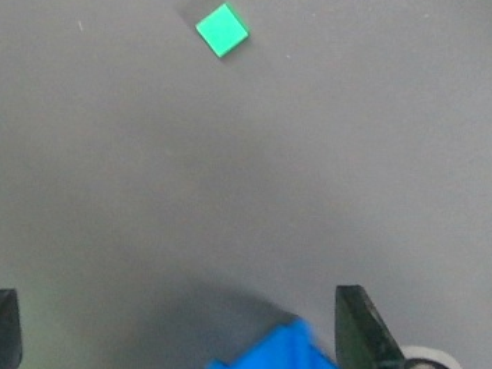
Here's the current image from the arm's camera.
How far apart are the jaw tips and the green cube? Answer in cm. 37.2
